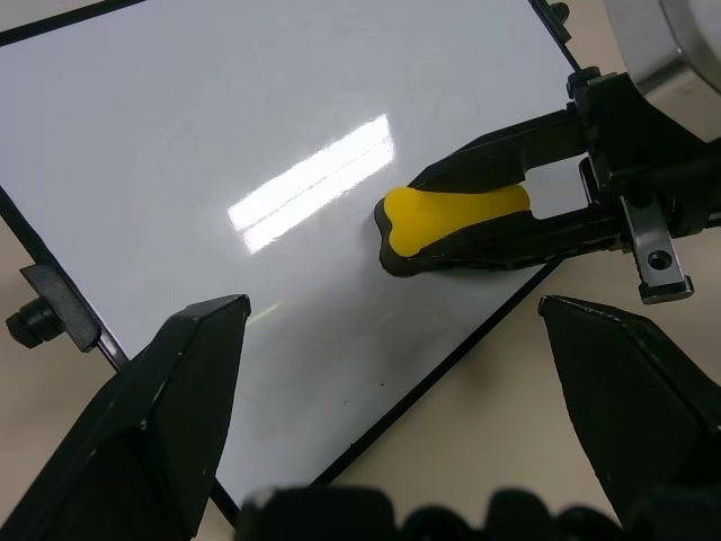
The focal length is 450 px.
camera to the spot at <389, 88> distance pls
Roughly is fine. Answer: 8 in
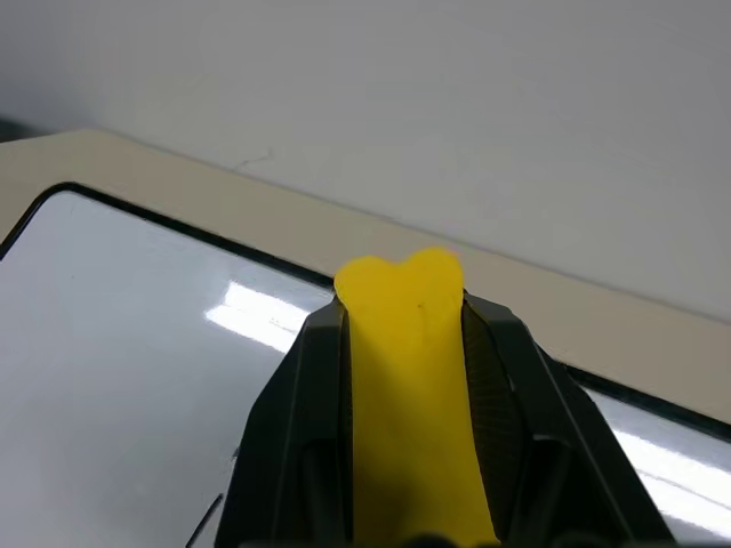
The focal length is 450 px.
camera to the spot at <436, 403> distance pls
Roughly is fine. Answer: 3 in
